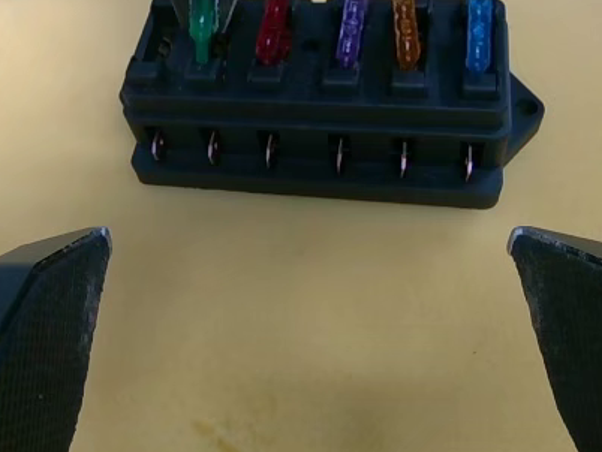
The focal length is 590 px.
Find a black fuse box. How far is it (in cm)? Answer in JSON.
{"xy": [430, 133], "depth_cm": 13.4}
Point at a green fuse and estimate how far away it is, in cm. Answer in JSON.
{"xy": [201, 15], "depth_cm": 13.2}
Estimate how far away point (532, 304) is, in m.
0.096
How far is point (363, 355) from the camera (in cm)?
13.1
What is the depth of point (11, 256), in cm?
8.0
